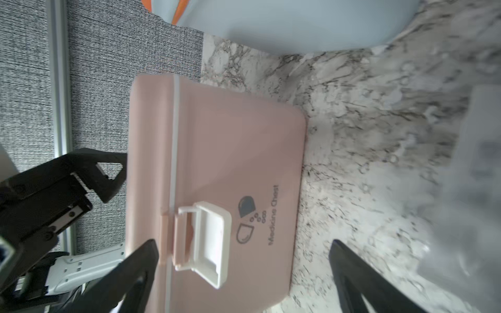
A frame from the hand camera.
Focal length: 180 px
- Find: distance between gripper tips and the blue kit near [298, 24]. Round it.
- 14 centimetres
